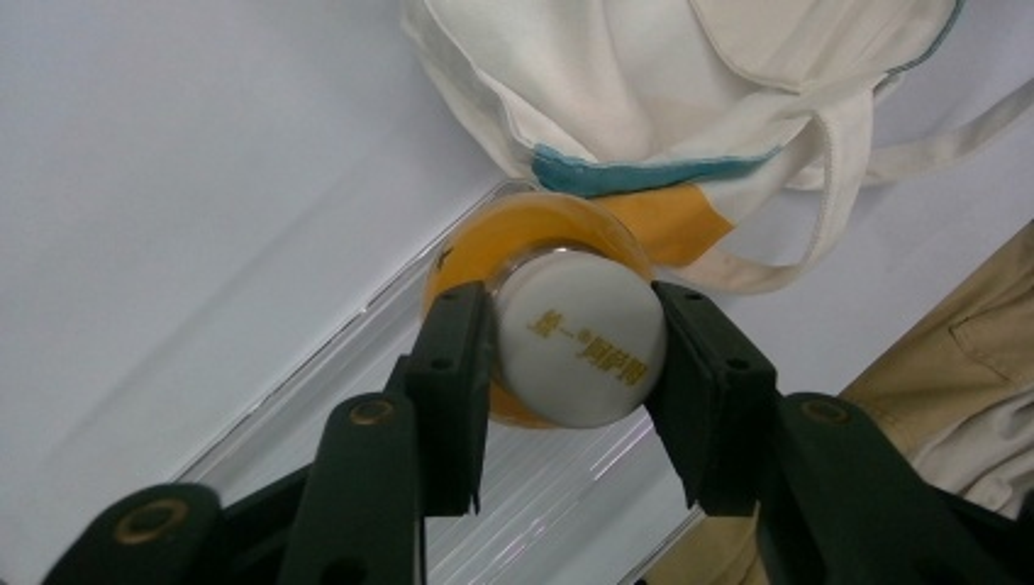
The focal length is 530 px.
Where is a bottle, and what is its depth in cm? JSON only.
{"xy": [554, 257], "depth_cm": 9.3}
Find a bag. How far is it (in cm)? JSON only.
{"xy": [669, 106], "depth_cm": 27.6}
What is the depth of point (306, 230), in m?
0.265
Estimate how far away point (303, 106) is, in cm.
25.9
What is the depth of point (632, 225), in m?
0.199
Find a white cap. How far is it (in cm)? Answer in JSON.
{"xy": [584, 335], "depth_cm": 9.2}
